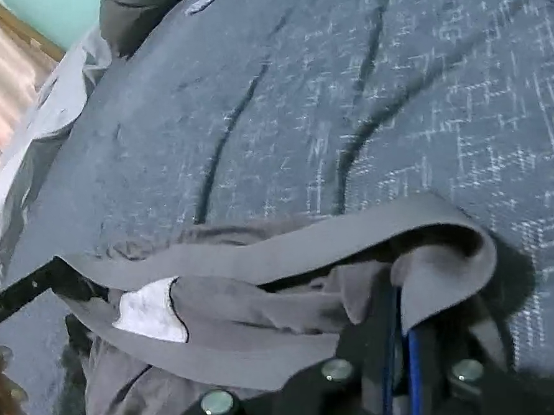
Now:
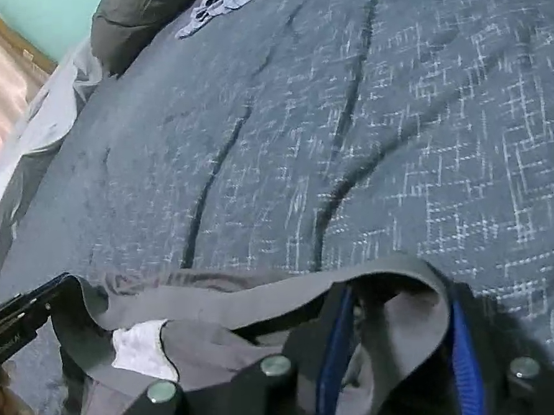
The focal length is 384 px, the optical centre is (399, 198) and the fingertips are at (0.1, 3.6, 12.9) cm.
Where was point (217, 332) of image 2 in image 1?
[231, 285]
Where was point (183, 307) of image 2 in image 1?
[194, 264]
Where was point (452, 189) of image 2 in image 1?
[483, 123]
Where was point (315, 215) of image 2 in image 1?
[337, 156]
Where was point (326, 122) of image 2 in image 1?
[347, 68]
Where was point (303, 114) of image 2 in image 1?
[322, 65]
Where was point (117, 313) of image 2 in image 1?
[127, 278]
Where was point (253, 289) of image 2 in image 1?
[272, 239]
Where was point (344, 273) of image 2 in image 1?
[372, 218]
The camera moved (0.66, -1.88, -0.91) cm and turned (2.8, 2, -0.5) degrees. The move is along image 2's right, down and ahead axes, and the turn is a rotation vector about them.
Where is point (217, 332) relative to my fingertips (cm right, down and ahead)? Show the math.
Match in image 1: (231, 285)
Lens distortion: too large to triangulate
Depth by eye ≈ 15.8 cm
Right of the camera ≈ -8.5 cm
Down from the camera ≈ 6.3 cm
Offset = (right, down, depth) - fingertips = (-8.5, 6.3, 15.8) - (0.1, 3.6, 12.9) = (-8.6, 2.7, 2.9) cm
Between the fingers? no
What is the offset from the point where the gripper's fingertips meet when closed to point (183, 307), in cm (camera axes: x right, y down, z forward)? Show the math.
Match in image 1: (194, 264)
Lens distortion: too large to triangulate
Depth by eye ≈ 18.1 cm
Right of the camera ≈ -11.9 cm
Down from the camera ≈ 6.0 cm
Offset = (right, down, depth) - fingertips = (-11.9, 6.0, 18.1) - (0.1, 3.6, 12.9) = (-12.0, 2.4, 5.2) cm
Between the fingers? no
